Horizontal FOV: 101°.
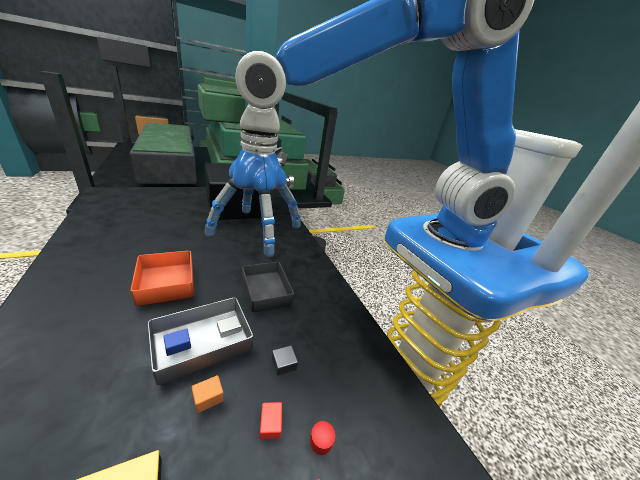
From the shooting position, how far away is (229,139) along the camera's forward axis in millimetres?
1774

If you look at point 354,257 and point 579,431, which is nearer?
point 579,431

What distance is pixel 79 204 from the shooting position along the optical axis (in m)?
1.063

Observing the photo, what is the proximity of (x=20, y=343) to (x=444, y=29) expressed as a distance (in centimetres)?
98.2

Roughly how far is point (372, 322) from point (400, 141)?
22.645 ft

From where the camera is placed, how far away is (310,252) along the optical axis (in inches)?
40.29

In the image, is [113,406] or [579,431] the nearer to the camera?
[113,406]

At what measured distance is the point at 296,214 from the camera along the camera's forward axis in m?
0.541

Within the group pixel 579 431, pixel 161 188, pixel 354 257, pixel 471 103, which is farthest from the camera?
pixel 354 257

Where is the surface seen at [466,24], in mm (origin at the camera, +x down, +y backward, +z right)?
(-308, -375, 210)

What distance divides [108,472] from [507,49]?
866mm

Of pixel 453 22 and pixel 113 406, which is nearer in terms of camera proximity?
pixel 453 22

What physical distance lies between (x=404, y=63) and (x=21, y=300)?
698.3 cm

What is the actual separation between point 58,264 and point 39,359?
34.6 cm

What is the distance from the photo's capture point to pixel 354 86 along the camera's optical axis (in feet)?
18.273

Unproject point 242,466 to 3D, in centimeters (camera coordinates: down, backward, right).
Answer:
(38.0, -44.0, -13.0)

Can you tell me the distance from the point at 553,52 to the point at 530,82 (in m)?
0.523

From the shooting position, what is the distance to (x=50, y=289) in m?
0.687

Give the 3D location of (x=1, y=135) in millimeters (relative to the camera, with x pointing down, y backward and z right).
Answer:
(-1076, -2699, -3279)

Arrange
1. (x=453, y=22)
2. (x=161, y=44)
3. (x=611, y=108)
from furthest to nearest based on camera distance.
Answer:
(x=611, y=108), (x=161, y=44), (x=453, y=22)

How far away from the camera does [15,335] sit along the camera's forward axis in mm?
570

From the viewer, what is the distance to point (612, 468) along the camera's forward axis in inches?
51.08

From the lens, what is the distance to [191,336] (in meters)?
0.629
